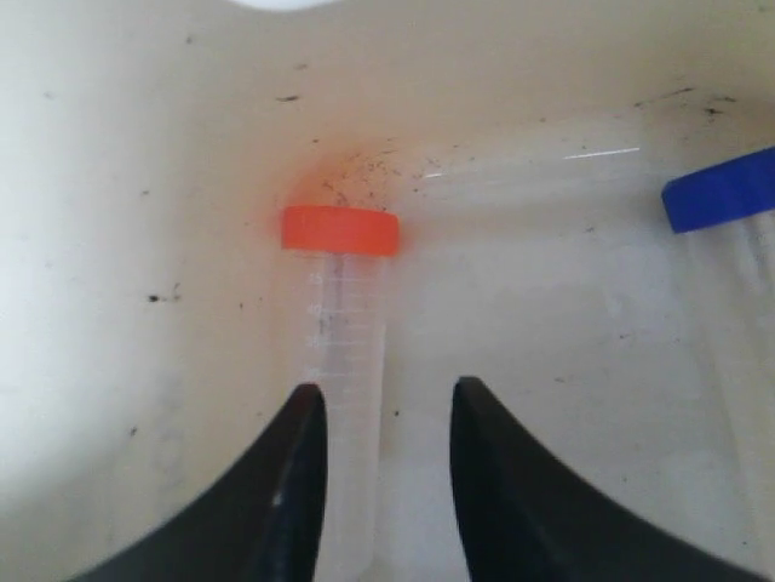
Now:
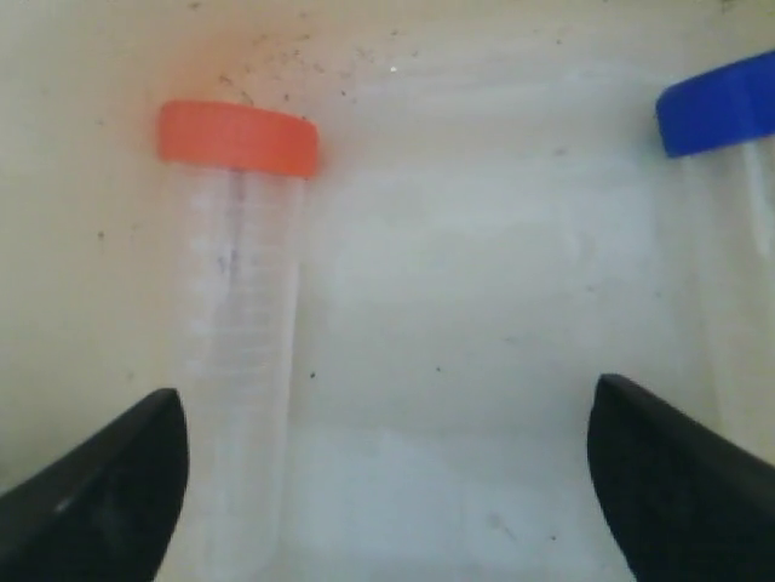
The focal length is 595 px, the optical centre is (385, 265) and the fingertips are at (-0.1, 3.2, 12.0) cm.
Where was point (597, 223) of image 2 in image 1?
[622, 284]
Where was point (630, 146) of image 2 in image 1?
[643, 223]
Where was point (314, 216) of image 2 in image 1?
[397, 285]
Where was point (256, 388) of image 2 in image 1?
[355, 420]
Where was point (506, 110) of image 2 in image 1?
[545, 199]
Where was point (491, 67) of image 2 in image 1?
[531, 167]
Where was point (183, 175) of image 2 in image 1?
[297, 258]
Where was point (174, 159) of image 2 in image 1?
[293, 247]
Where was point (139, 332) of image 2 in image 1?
[268, 378]
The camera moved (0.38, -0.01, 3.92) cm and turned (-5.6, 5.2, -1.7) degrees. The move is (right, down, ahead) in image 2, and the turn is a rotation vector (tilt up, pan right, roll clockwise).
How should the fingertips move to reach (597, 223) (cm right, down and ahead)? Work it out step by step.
Same point in image 1: (622, 284)
Lens distortion: small
Corrected for the turn = (622, 284) rotated by (5.6, -5.2, 1.7) degrees = (562, 232)
Shift in x = 562 − 597 = -35 px
Pixels from centre = 562 − 385 = 177 px
Depth = (focal length × move right − pixels from centre × move ahead) / shift = (595 × 0.38 − 177 × 3.92) / (-35) = (226.1 − 693.84) / (-35) = -467.74 / (-35) = 13.4 cm
Right of the camera = (x − centre x) × depth / focal length = (597 − 385) × 13.4 / 595 = 4.8 cm
Down from the camera = (y − centre y) × depth / focal length = (223 − 265) × 13.4 / 595 = -0.9 cm
Offset = (right, down, depth) − fingertips = (4.8, -0.9, 13.4) − (-0.1, 3.2, 12.0) = (4.9, -4.1, 1.4) cm
Would closing now pinch that exact spot? no
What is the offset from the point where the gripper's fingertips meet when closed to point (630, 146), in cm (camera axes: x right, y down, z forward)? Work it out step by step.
Same point in image 1: (643, 223)
Lens distortion: small
Corrected for the turn = (643, 223) rotated by (5.6, -5.2, 1.7) degrees = (585, 173)
Shift in x = 585 − 630 = -45 px
Pixels from centre = 585 − 385 = 200 px
Depth = (focal length × move right − pixels from centre × move ahead) / shift = (595 × 0.38 − 200 × 3.92) / (-45) = (226.1 − 784) / (-45) = -557.9 / (-45) = 12.4 cm
Right of the camera = (x − centre x) × depth / focal length = (630 − 385) × 12.4 / 595 = 5.1 cm
Down from the camera = (y − centre y) × depth / focal length = (146 − 265) × 12.4 / 595 = -2.5 cm
Offset = (right, down, depth) − fingertips = (5.1, -2.5, 12.4) − (-0.1, 3.2, 12.0) = (5.2, -5.7, 0.4) cm
Would closing now pinch that exact spot? no
